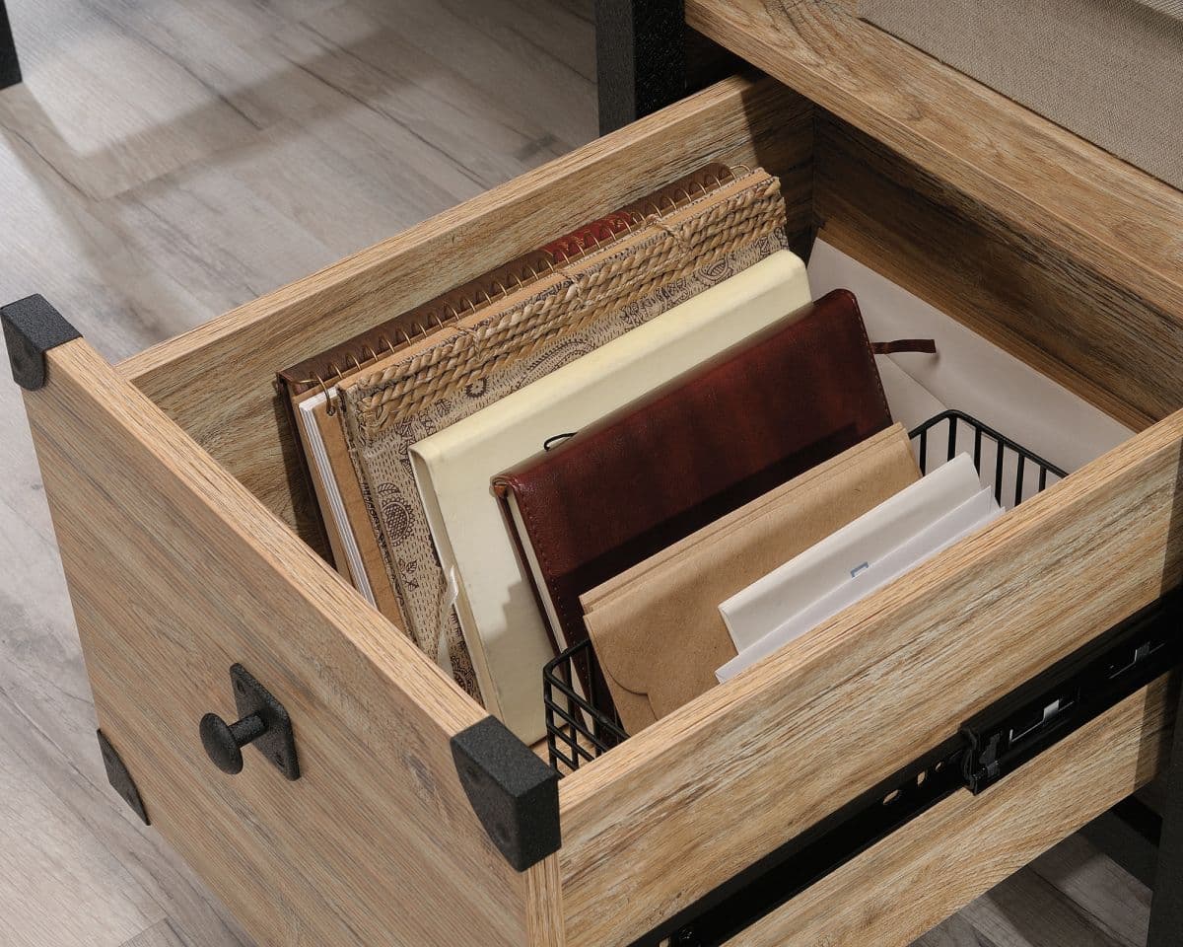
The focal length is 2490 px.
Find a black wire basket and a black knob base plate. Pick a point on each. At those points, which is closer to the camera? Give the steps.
Black wire basket: pixel (933, 446), depth ≈ 133.4 cm
Black knob base plate: pixel (271, 717), depth ≈ 107.1 cm
Depths: 107.1 < 133.4
Closer: black knob base plate
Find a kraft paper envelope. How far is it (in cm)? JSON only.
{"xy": [715, 566], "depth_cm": 117.4}
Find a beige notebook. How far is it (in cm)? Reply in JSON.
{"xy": [522, 361], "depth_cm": 121.7}
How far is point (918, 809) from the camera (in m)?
1.083
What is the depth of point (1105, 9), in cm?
109.7
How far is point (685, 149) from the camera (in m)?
1.275
